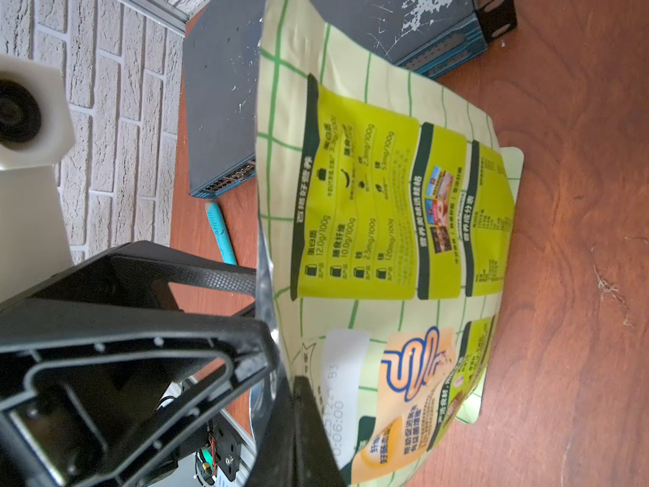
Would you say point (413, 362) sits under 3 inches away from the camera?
No
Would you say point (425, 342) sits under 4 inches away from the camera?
No
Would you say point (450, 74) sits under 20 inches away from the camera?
Yes
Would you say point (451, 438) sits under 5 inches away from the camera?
No
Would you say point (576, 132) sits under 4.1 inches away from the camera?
No
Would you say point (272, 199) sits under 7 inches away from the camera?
Yes
